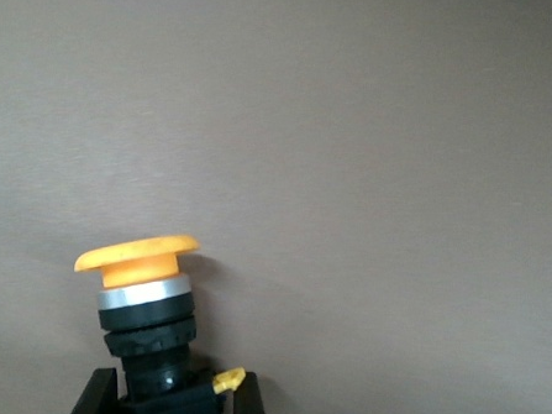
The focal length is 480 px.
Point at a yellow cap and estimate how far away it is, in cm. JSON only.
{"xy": [147, 260], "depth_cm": 14.0}
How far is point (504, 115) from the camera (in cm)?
17.5
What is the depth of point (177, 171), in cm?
17.7
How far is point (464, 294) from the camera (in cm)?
16.7
